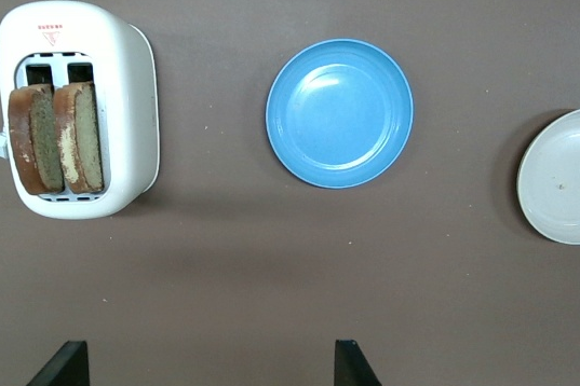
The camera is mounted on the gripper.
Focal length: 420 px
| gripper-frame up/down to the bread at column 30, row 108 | Up 11.8 centimetres |
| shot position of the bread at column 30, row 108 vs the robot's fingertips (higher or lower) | Higher |
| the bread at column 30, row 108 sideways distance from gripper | Left 17.6 centimetres |
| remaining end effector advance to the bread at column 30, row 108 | 21.8 centimetres |
